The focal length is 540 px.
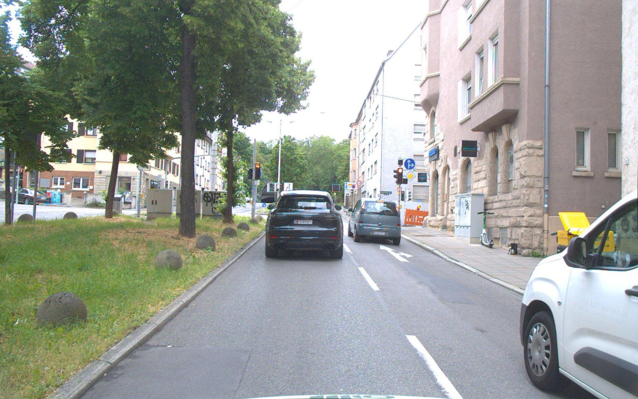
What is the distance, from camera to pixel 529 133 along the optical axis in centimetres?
1650

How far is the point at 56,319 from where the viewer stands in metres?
5.40

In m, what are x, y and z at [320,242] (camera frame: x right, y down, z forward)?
(-0.09, 1.04, 12.78)

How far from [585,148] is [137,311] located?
14776 mm

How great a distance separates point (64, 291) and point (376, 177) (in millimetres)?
48352

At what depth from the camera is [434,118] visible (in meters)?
30.2

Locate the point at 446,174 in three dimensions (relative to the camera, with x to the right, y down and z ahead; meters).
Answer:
(6.23, -1.06, 27.27)

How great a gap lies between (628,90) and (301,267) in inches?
308

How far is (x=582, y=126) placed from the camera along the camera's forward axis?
54.4 ft

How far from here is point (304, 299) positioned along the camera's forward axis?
8.15m

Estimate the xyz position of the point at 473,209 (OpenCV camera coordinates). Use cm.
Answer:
(554, 49, 1998)

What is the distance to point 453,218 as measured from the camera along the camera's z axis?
24.6 meters

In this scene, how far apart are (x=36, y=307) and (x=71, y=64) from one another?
36.9ft

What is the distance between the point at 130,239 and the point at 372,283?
6404 mm

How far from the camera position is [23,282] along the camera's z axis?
259 inches

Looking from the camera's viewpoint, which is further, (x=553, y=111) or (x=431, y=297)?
(x=553, y=111)

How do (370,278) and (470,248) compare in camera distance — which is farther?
(470,248)

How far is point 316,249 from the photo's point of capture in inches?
513

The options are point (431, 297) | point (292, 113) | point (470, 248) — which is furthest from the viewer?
point (292, 113)

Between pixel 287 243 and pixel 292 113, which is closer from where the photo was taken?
pixel 287 243

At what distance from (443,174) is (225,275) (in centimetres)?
1904

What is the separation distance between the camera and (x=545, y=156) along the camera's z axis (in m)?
16.4

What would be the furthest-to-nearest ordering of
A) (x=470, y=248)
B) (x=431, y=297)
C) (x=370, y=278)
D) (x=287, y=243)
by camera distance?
(x=470, y=248) → (x=287, y=243) → (x=370, y=278) → (x=431, y=297)
